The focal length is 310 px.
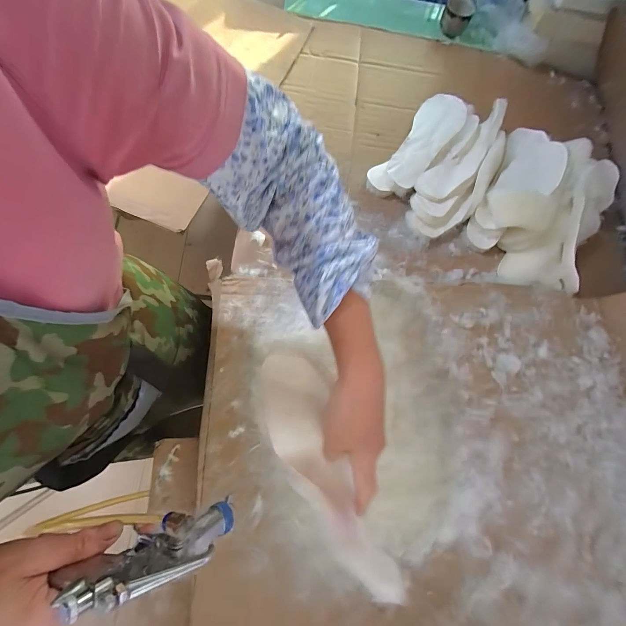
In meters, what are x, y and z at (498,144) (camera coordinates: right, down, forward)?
(0.326, -0.297, 0.552)

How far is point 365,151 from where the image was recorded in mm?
610

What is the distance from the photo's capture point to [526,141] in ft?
1.94

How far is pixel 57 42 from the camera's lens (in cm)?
13.8

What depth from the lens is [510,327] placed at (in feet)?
1.55

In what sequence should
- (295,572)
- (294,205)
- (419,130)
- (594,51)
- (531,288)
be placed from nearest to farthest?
1. (294,205)
2. (295,572)
3. (531,288)
4. (419,130)
5. (594,51)

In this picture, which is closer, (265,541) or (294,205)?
(294,205)

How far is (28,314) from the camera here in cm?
17.6

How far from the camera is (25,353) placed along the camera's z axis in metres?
0.18

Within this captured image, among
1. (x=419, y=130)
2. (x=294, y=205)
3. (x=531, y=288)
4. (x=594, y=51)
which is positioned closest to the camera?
(x=294, y=205)

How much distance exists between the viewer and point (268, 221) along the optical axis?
0.946 ft

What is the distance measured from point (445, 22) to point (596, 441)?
875mm

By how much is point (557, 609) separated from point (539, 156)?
2.230 ft

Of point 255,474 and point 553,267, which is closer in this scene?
point 255,474

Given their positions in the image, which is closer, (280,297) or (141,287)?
(141,287)

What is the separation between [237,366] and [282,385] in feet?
0.53

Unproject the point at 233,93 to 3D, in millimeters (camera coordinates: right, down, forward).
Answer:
(-52, -143, 203)

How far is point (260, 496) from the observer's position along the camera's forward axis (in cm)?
41.1

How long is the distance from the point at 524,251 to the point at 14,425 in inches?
27.28

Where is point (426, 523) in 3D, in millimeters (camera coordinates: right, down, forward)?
(151, 279, 416)

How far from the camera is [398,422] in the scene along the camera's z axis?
0.45 meters

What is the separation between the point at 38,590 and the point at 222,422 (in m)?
0.23

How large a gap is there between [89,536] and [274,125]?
35.4 cm
